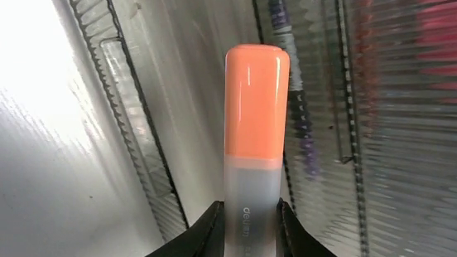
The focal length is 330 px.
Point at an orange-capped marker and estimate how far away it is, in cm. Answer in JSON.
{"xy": [257, 84], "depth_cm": 11.6}
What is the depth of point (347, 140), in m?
0.145
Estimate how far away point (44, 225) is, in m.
0.166
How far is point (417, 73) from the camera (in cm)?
10.8
